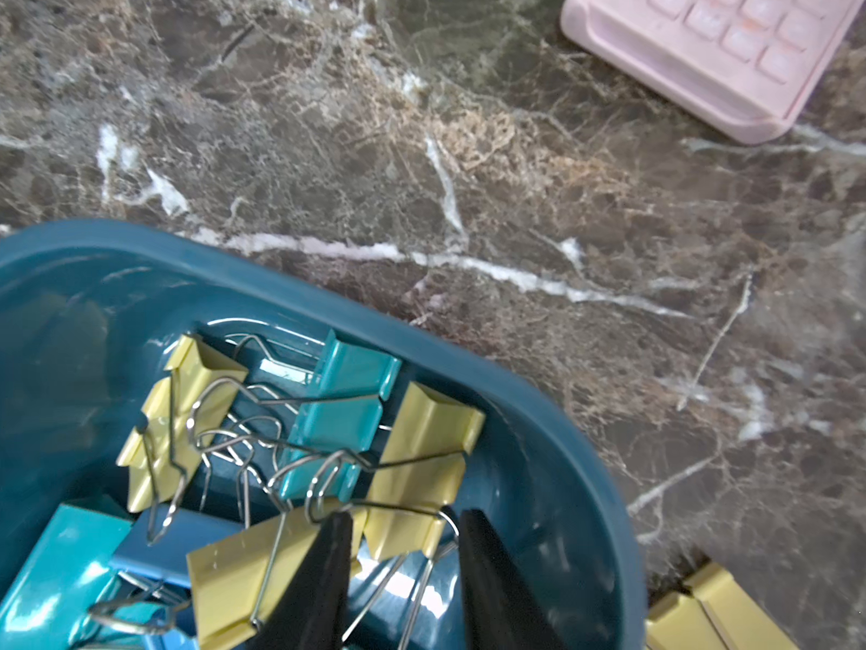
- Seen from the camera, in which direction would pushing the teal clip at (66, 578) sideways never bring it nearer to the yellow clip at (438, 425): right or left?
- Left
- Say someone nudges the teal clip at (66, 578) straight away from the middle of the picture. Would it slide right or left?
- Left
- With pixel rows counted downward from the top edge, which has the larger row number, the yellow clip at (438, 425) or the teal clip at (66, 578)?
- The teal clip
